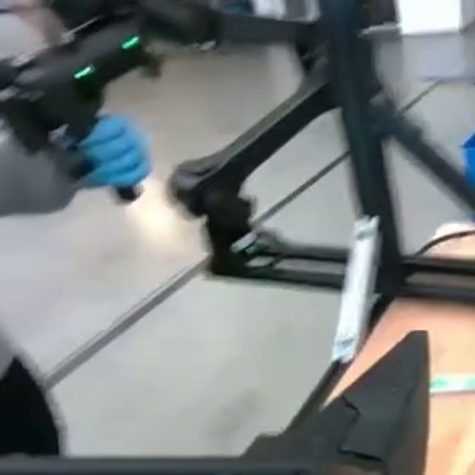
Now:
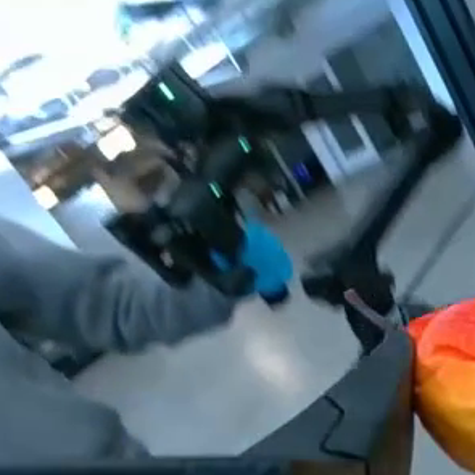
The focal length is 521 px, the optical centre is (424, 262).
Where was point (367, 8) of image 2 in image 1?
out of view
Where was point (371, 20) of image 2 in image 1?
out of view
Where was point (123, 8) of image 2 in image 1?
out of view
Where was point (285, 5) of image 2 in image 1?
out of view
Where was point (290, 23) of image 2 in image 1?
out of view
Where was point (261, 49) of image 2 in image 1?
out of view
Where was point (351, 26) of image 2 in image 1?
out of view
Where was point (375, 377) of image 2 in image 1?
on the gripper
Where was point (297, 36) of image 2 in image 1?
out of view
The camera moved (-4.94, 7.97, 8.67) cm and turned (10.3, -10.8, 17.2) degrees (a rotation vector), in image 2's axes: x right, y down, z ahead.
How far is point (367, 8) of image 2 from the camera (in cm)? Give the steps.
Same point in image 1: out of view, so can't triangulate
Depth ≈ 469.8 cm
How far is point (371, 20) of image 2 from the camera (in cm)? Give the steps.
Same point in image 1: out of view, so can't triangulate
Depth ≈ 474.3 cm
